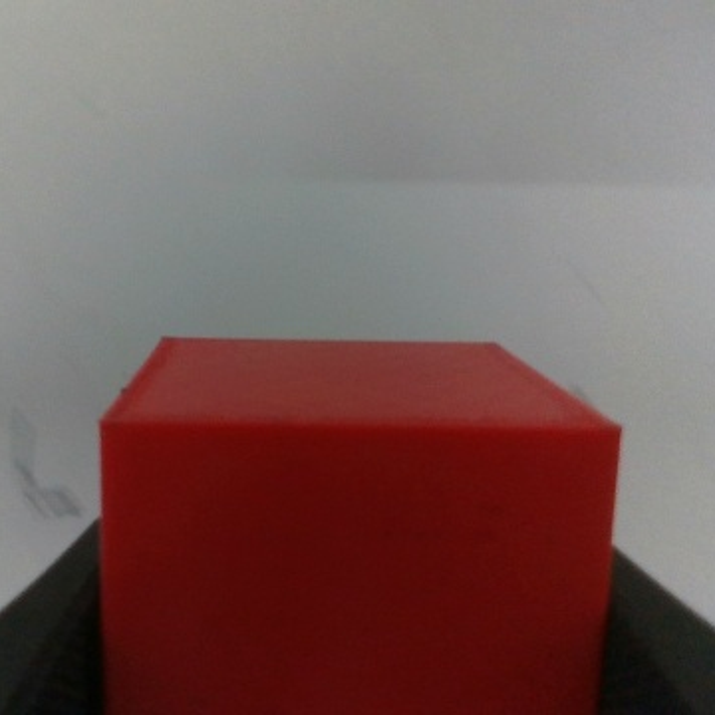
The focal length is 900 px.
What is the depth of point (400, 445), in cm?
9.2
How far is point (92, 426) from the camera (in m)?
0.244
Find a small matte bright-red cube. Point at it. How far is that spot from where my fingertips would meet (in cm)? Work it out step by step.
Where the fingertips would meet: pixel (332, 595), depth: about 11.9 cm
Small matte bright-red cube: pixel (356, 527), depth: about 9.2 cm
Ahead = object depth - fingertip depth = 9.2 - 11.9 = -2.7 cm
Right of the fingertips: about 0.1 cm
Down from the fingertips: about -1.4 cm
Total distance = sqrt(ahead^2 + right^2 + down^2) = sqrt((-2.7)^2 + 0.1^2 + (-1.4)^2) = 3.0 cm
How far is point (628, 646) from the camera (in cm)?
8.9
